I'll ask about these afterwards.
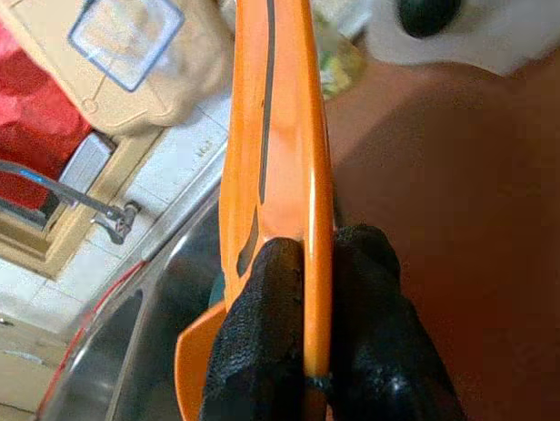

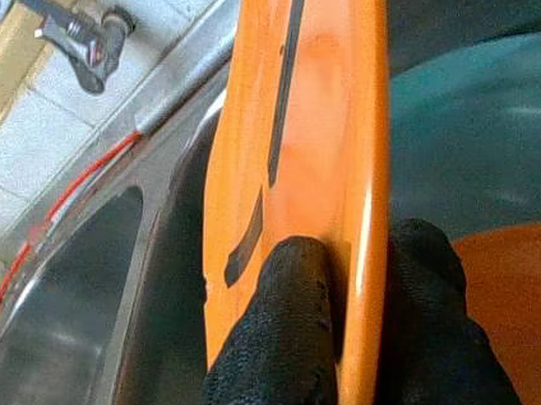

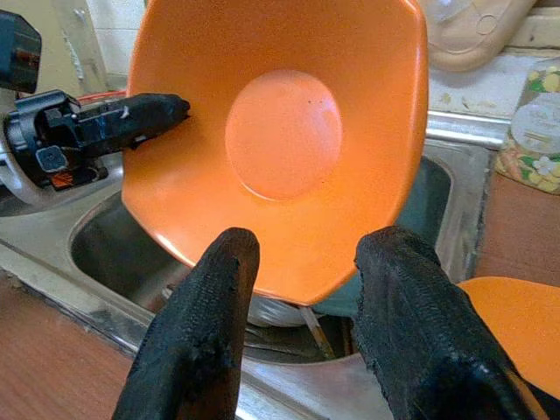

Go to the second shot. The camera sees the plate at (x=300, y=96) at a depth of 5.2 inches.
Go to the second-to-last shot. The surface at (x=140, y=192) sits 18.3 inches from the camera.
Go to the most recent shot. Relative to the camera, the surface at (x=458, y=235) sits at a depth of 12.3 inches.
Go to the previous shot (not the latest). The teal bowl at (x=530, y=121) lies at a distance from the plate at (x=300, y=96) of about 9.8 inches.
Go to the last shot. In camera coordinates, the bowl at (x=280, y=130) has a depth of 10.5 inches.
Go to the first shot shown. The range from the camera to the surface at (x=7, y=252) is 29.8 inches.
